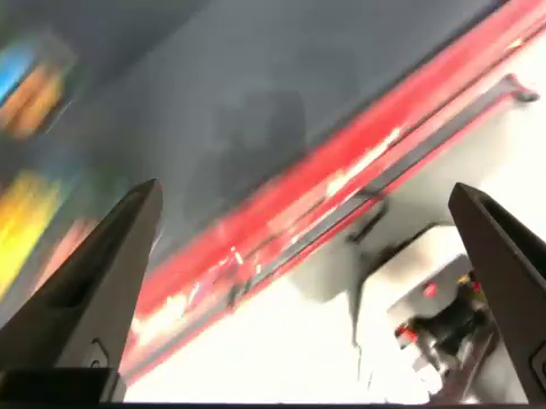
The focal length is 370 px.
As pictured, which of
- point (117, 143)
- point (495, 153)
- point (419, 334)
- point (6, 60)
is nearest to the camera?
point (6, 60)

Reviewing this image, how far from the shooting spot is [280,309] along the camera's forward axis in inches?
46.27

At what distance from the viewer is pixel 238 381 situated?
1.171m

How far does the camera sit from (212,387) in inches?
46.10

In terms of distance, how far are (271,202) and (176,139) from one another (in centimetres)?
8.8

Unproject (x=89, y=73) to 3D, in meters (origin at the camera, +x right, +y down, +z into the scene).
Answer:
(-0.150, -0.107, 0.308)

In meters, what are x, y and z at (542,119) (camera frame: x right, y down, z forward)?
(0.848, -0.267, 1.158)

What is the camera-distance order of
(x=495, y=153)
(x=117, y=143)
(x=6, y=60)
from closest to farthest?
1. (x=6, y=60)
2. (x=117, y=143)
3. (x=495, y=153)

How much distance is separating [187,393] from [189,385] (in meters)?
0.028

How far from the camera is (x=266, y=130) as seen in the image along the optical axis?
279 millimetres

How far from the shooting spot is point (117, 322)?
0.093 metres

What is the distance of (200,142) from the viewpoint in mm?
286

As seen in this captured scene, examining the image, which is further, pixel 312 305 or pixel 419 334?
pixel 312 305

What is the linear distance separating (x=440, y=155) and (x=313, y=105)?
1.028 meters

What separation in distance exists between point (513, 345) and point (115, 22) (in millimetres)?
345

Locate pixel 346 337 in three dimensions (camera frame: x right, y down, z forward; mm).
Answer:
(232, 422, 1167)

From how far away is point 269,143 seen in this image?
27.7cm

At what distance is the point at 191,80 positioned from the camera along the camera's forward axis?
11.59 inches

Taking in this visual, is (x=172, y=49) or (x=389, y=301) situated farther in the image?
(x=389, y=301)

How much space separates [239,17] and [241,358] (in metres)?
1.084

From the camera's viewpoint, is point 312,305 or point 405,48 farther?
point 312,305

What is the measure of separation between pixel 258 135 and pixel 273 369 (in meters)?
1.061

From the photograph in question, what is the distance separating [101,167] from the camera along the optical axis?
0.294 meters
